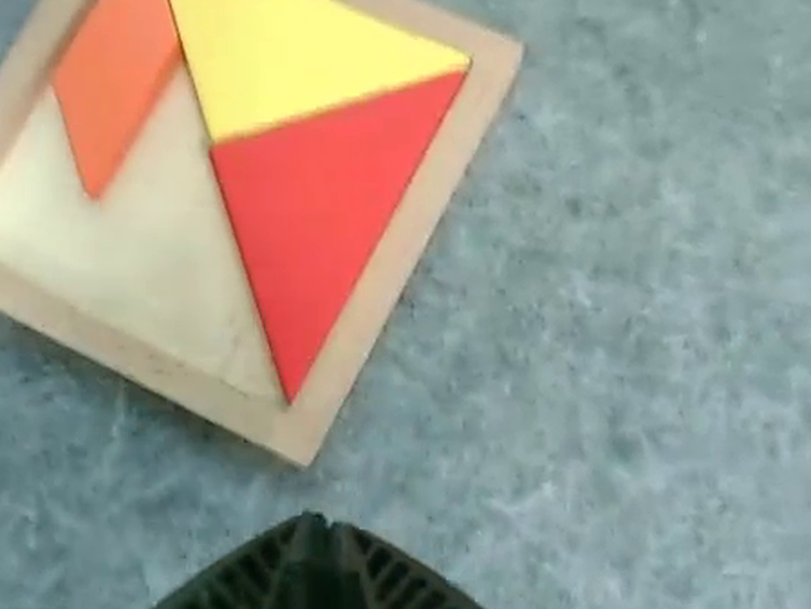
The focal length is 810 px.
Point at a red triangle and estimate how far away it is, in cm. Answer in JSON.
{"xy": [313, 185], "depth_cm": 20.3}
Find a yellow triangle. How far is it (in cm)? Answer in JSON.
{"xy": [277, 51], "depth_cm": 21.0}
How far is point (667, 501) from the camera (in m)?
0.193
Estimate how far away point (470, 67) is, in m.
0.207
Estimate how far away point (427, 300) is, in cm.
20.6
